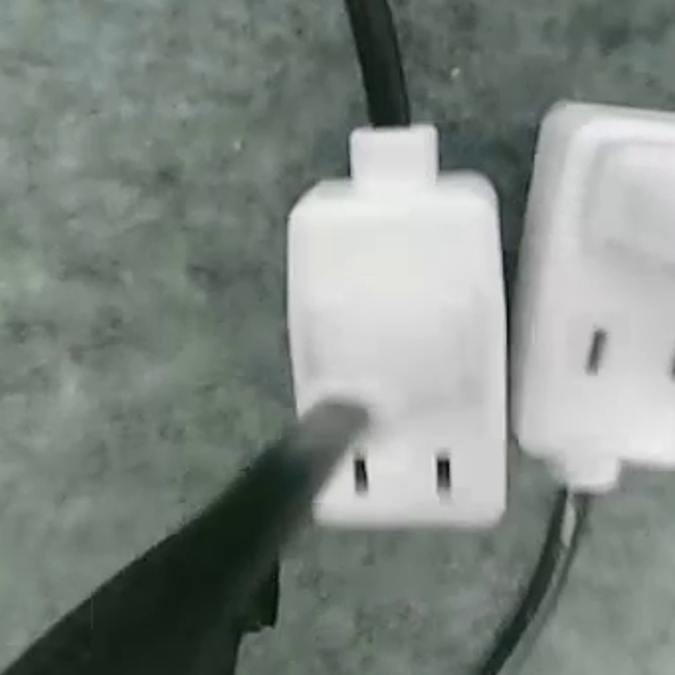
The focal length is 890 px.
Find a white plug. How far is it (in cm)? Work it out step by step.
Pixel: (394, 258)
Edge pixels: (391, 130), (403, 523)
Size in the image = sqrt((403 - 391)^2 + (523 - 130)^2) = 393 px
True size: about 5.5 cm
Distance from the camera = focal length * true size / size in the image = 890 * 5.5 / 393 = 12.5 cm
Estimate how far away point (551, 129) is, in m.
0.123
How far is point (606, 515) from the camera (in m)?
0.157
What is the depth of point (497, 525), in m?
0.157
